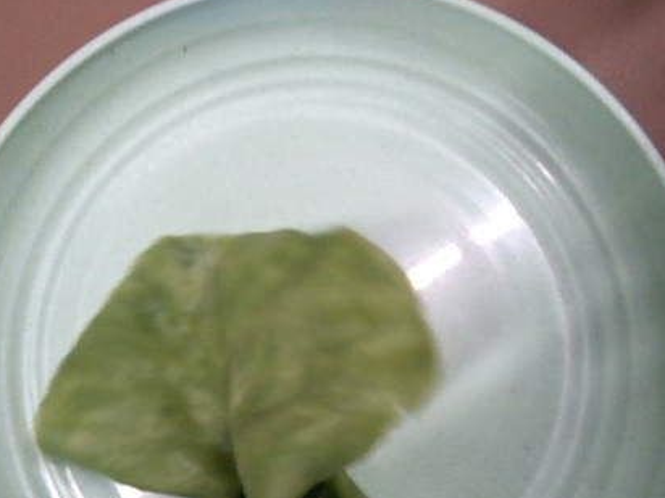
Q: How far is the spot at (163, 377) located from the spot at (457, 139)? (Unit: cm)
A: 10.9 cm
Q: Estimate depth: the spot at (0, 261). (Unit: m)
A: 0.165 m
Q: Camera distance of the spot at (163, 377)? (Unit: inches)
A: 6.2 in
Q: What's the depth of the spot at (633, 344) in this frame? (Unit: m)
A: 0.170 m
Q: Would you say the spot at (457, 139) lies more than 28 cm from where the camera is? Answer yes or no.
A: no
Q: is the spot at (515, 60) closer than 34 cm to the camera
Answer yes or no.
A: yes
